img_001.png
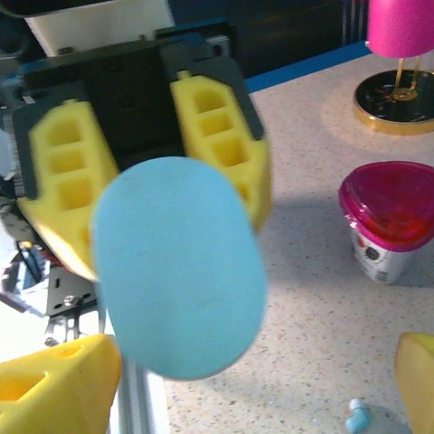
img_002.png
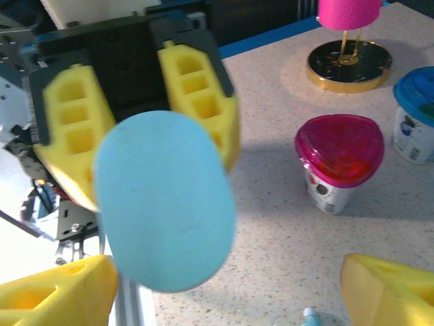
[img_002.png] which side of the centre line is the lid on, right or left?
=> right
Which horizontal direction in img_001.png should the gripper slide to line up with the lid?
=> right
